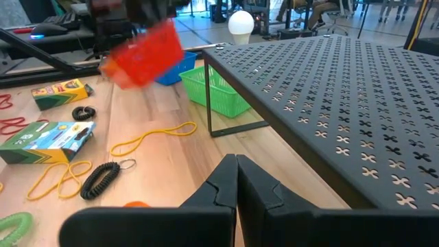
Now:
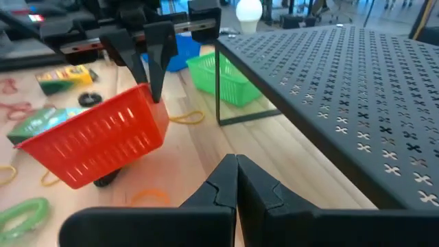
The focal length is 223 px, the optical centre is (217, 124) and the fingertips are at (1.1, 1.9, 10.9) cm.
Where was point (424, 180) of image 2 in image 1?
[402, 183]
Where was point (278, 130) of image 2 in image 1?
[271, 141]
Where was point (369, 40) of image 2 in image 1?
[355, 49]
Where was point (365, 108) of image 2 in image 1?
[347, 112]
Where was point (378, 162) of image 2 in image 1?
[356, 166]
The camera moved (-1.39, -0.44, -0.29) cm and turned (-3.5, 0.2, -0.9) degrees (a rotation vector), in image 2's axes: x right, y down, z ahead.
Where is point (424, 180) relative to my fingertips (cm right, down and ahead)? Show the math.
Match in image 1: (402, 183)
Lens distortion: small
Without the rotation = (402, 183) rotated by (3.5, -0.2, 0.9) degrees = (397, 171)
Shift in x = 397 - 424 = -27 px
Pixels from centre = 397 - 217 = 180 px
Depth = (focal length × move right - pixels from centre × move ahead) / shift = (223 × (-1.39) - 180 × (-0.29)) / (-27) = (-309.97 - (-52.2)) / (-27) = -257.77 / (-27) = 9.5 cm
Right of the camera = (x - centre x) × depth / focal length = (424 - 217) × 9.5 / 223 = 8.8 cm
Down from the camera = (y - centre y) × depth / focal length = (180 - 124) × 9.5 / 223 = 2.4 cm
Offset = (right, down, depth) - fingertips = (8.8, 2.4, 9.5) - (1.1, 1.9, 10.9) = (7.7, 0.5, -1.4) cm
Between the fingers? no
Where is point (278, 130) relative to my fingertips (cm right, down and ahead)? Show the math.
Match in image 1: (271, 141)
Lens distortion: small
Without the rotation = (271, 141) rotated by (3.5, -0.2, 0.9) degrees = (270, 128)
Shift in x = 270 - 278 = -8 px, too small to triangulate
Estimated depth ≈ 35.0 cm
Right of the camera ≈ 9.5 cm
Down from the camera ≈ 0.8 cm
Offset = (right, down, depth) - fingertips = (9.5, 0.8, 35.0) - (1.1, 1.9, 10.9) = (8.4, -1.1, 24.1) cm
Between the fingers? no
